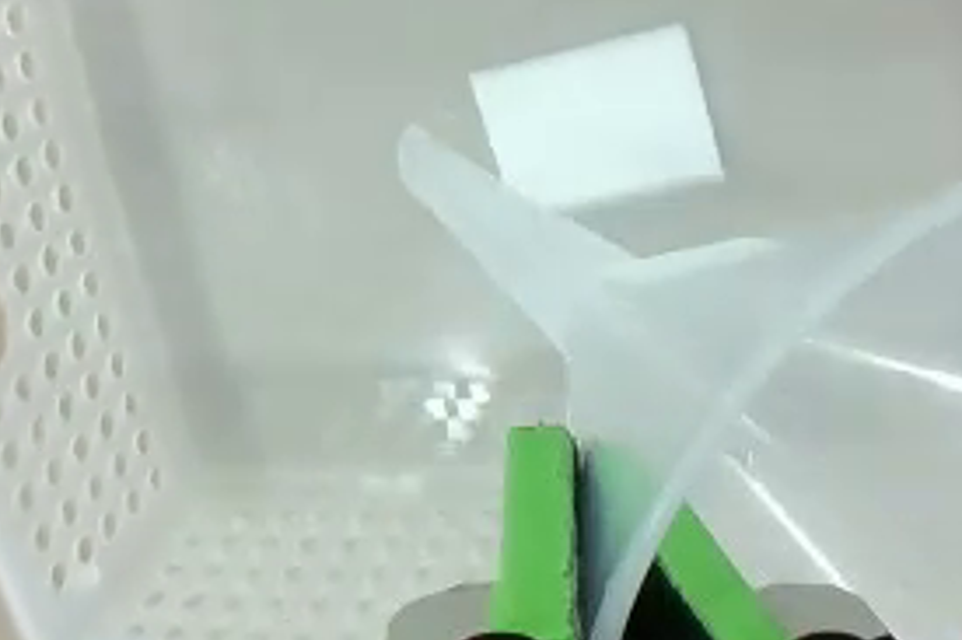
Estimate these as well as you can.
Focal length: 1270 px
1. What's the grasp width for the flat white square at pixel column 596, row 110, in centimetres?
3.5 centimetres
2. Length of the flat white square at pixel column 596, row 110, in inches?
2.0 inches
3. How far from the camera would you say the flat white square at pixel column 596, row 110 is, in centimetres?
28.2 centimetres
